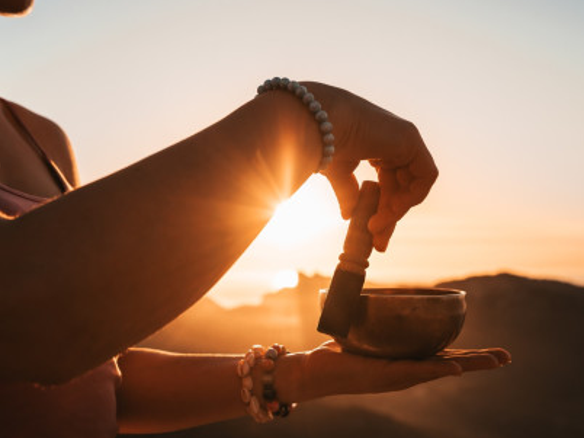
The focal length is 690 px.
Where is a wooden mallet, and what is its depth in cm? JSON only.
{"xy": [350, 267], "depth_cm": 56.3}
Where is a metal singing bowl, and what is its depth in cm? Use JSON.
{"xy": [404, 322], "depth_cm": 53.4}
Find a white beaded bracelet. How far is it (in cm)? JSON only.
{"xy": [313, 109], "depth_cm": 41.1}
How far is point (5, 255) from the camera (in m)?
0.310
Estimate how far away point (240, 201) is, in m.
0.350
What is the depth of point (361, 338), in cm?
55.1
